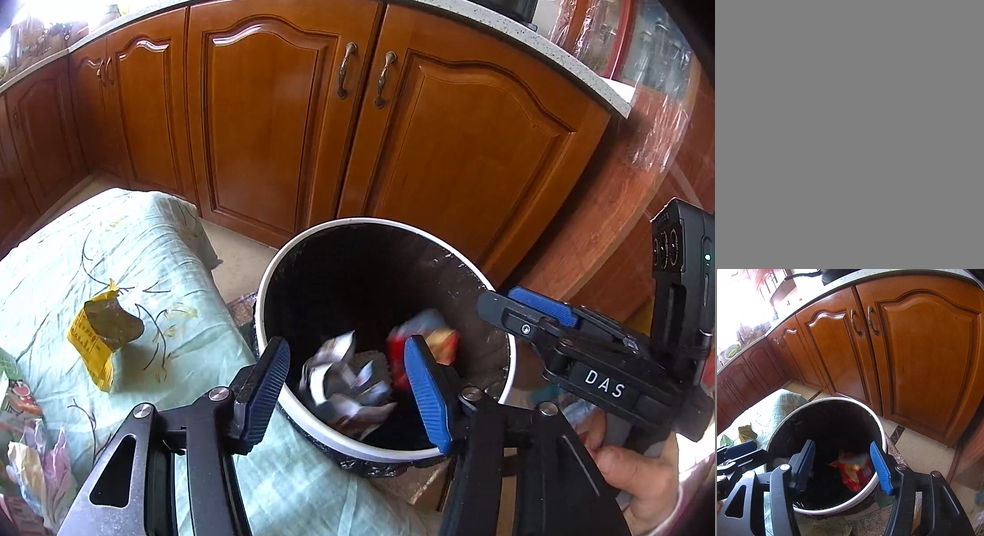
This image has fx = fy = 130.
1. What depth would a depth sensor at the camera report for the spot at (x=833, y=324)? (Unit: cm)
48.8 centimeters
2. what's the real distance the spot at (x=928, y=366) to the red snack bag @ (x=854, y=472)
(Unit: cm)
39.1 centimeters
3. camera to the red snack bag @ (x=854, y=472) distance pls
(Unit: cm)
24.6 centimeters
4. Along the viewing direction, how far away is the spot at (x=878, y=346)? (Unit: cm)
44.2 centimeters
